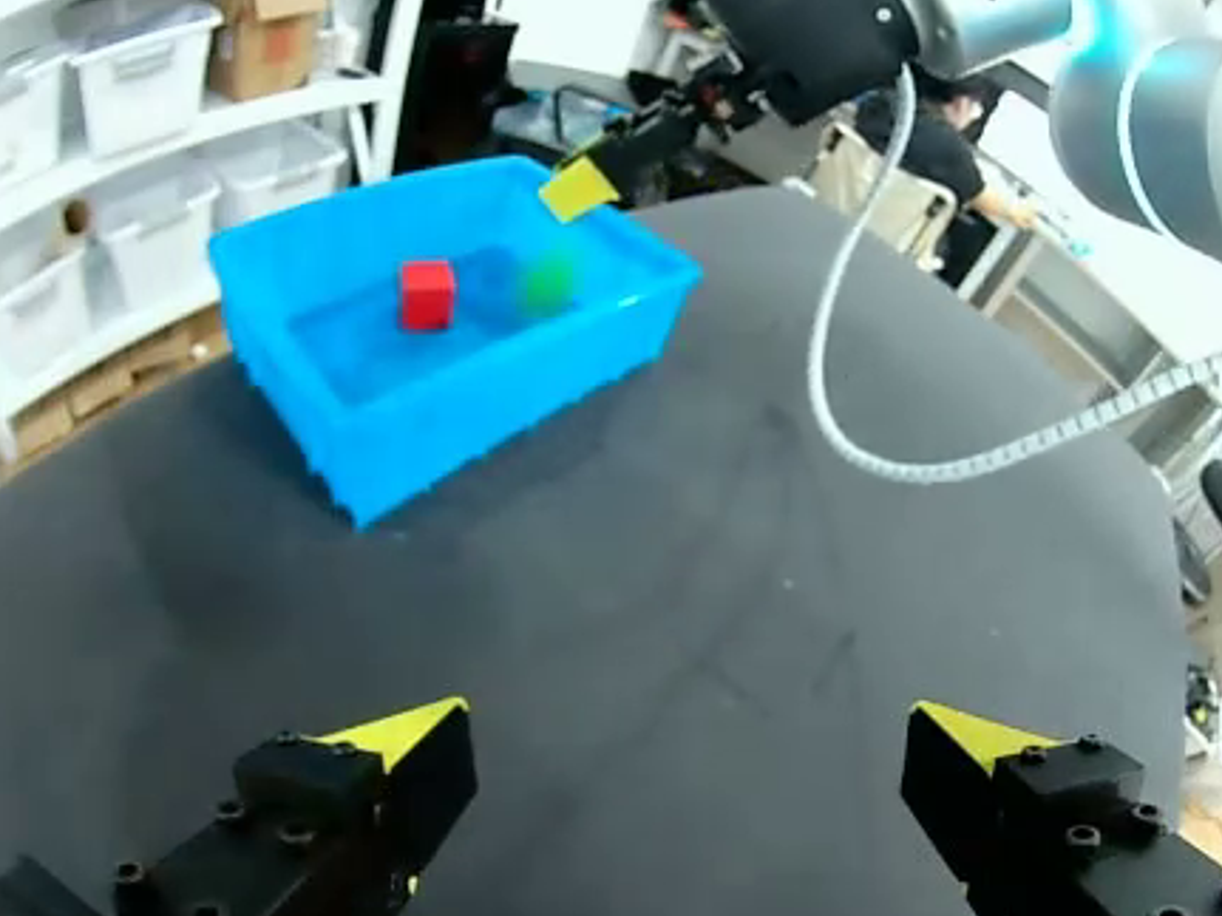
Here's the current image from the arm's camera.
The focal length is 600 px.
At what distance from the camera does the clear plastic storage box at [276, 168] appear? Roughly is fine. Estimated at 1017 millimeters.
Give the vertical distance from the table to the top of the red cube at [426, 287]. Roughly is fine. It reaches 34 millimeters.
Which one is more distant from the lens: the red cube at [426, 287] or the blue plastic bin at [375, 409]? The farther one is the red cube.
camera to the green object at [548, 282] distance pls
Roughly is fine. 379 millimeters from the camera.
